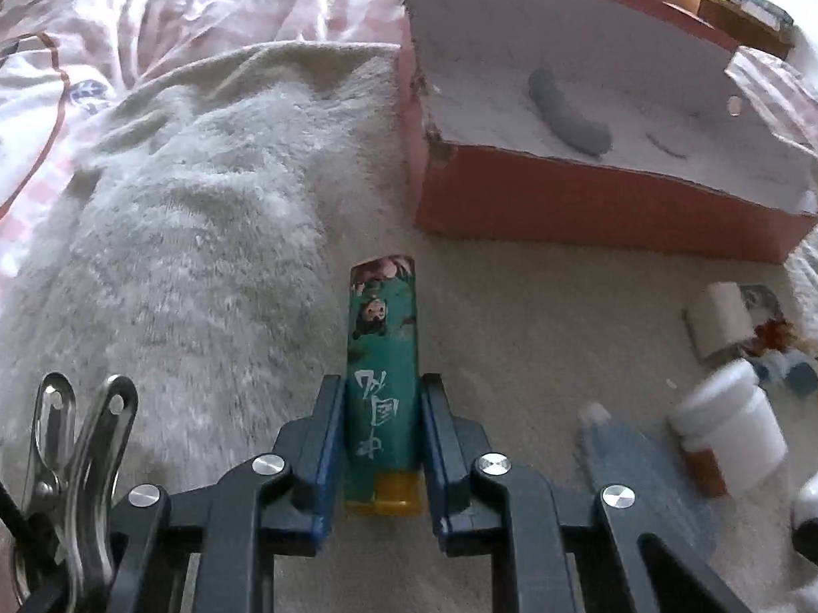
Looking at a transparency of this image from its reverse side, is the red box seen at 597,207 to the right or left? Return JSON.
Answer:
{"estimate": "left"}
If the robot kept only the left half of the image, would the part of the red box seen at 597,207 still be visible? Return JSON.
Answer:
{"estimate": "no"}
